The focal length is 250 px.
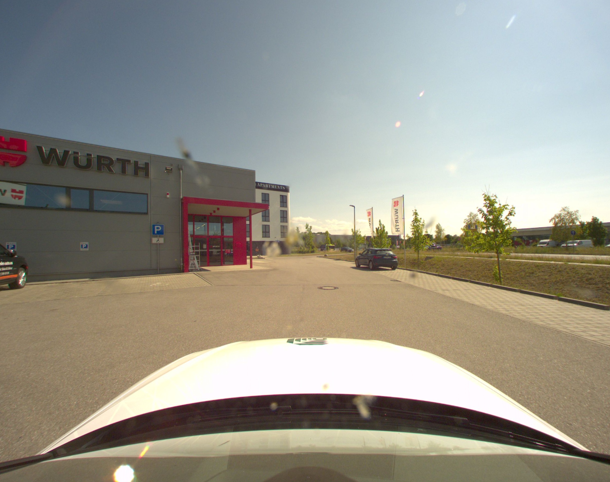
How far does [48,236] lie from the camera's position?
11.5m

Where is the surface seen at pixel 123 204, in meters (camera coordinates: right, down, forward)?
(-9.74, -1.94, 13.12)

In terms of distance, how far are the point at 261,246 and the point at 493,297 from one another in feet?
144

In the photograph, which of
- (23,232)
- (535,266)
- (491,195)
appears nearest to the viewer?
(23,232)

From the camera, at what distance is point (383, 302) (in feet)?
21.4

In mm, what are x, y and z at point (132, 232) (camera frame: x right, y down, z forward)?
(-9338, -431, 13263)

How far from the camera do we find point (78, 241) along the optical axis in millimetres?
12054

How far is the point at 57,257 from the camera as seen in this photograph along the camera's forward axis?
11616 mm

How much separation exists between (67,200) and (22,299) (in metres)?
6.69

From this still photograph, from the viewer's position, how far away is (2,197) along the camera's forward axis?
116 feet

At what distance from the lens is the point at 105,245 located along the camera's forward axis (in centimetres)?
1263

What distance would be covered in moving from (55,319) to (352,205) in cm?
2453

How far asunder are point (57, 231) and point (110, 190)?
2.98 m

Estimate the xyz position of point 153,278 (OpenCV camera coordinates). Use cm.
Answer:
(-762, 184, 1223)

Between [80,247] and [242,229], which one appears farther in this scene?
[242,229]

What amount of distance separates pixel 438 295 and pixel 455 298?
0.45 meters

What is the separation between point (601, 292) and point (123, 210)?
77.5 ft

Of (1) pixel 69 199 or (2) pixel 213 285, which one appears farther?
(1) pixel 69 199

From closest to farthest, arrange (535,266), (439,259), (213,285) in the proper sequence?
1. (213,285)
2. (535,266)
3. (439,259)

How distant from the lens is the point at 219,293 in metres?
8.17

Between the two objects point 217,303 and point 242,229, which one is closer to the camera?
point 217,303

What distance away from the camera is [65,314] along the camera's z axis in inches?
220

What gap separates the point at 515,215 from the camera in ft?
45.0
